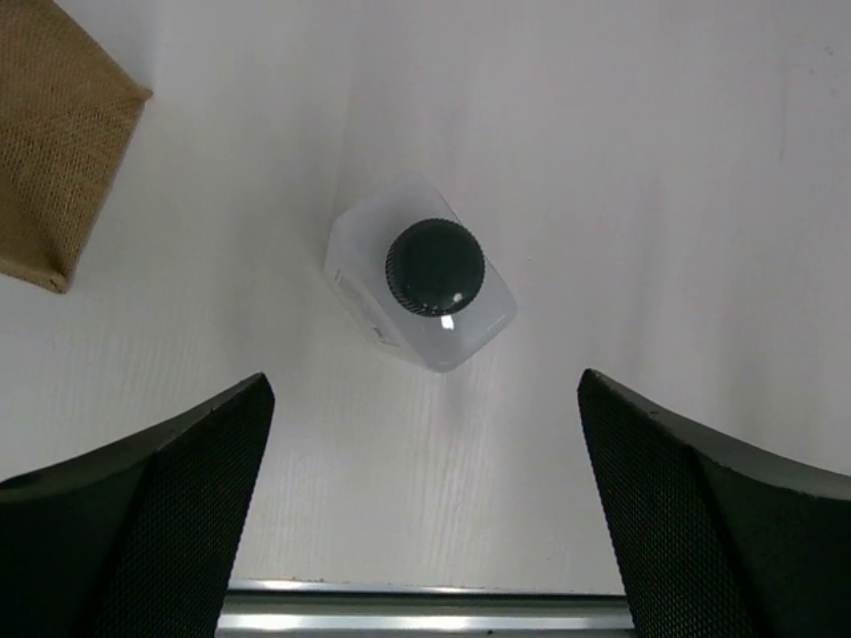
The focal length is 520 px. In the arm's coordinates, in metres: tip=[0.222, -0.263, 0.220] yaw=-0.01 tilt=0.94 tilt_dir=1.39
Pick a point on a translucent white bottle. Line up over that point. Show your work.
Translucent white bottle: at (408, 271)
Spot straight below the gripper: (357, 359)
Error right in the picture ≈ 0.002 m
Error up in the picture ≈ 0.036 m
Picture right, in the arm's axes = (cos(yaw), sin(yaw)) = (cos(-0.01), sin(-0.01)) = (1.000, -0.010)
Picture up, in the arm's axes = (-sin(yaw), cos(yaw)) = (0.010, 1.000)
Move = error right * picture right + error up * picture up = 0.002 * (1.000, -0.010) + 0.036 * (0.010, 1.000) = (0.002, 0.036) m
New position = tip + move = (0.222, -0.263) + (0.002, 0.036) = (0.224, -0.227) m
Length of the move = sqrt(0.002^2 + 0.036^2) = 0.036 m
Lined up to begin with (within 0.02 m)? 0.036 >= 0.02, so no
